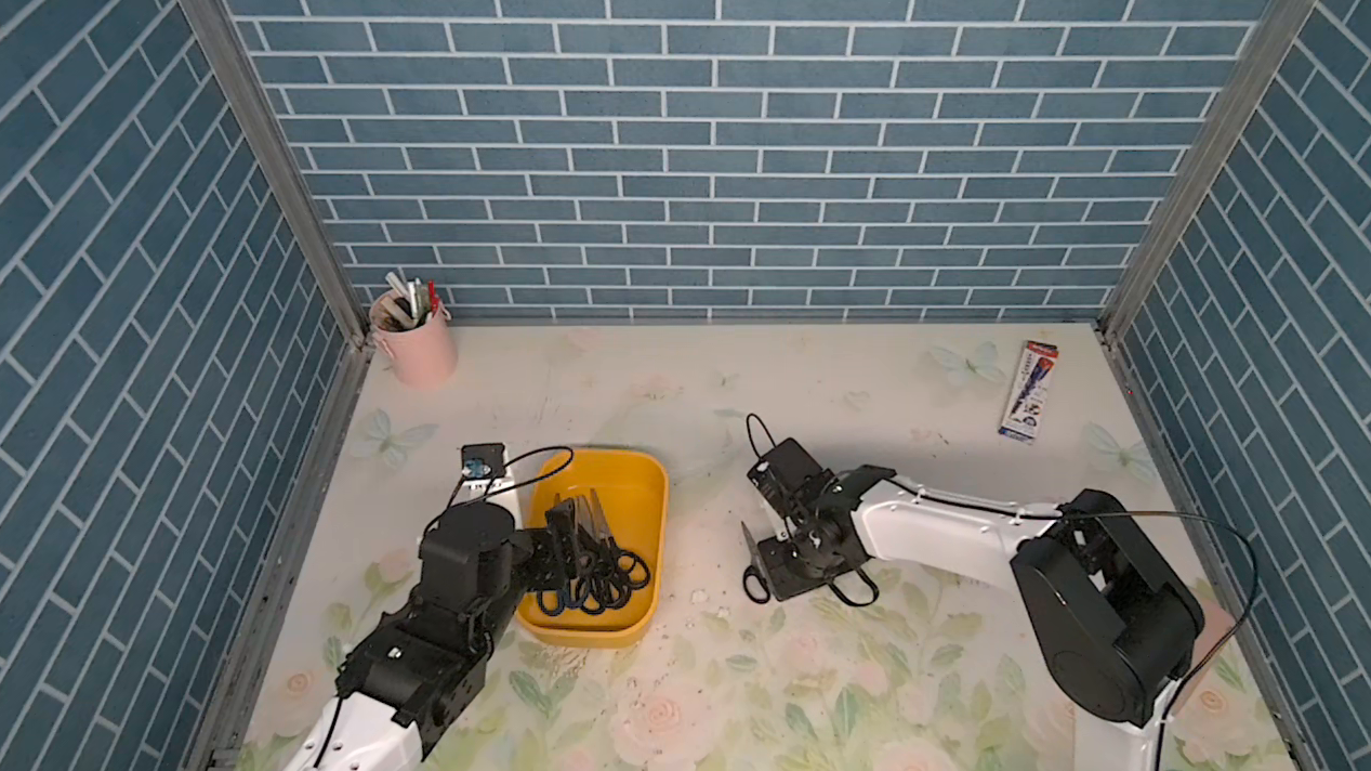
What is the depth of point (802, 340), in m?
1.23
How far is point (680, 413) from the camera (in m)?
1.13
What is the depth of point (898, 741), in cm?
84.5
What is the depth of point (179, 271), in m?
0.86
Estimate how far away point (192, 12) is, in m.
0.87
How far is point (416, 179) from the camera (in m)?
1.07
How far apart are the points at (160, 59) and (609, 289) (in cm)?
60.7
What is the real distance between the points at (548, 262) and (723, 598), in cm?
56.1
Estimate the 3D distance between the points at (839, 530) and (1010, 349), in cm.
64.2
